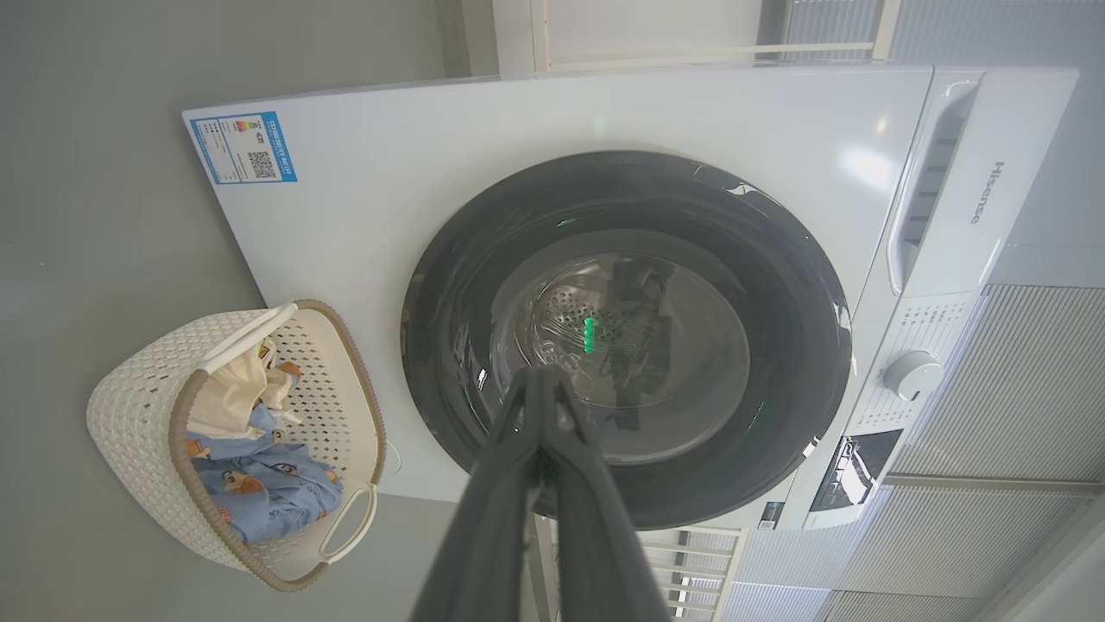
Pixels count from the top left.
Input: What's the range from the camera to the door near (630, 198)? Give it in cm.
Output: It's 36.5 cm away.
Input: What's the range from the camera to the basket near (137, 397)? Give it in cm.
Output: It's 34.0 cm away.
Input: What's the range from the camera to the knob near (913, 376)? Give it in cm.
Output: It's 42.3 cm away.
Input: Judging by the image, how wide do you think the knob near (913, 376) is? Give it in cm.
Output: I'd put it at 5.1 cm.
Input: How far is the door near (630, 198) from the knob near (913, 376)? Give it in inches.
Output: 13.6 in
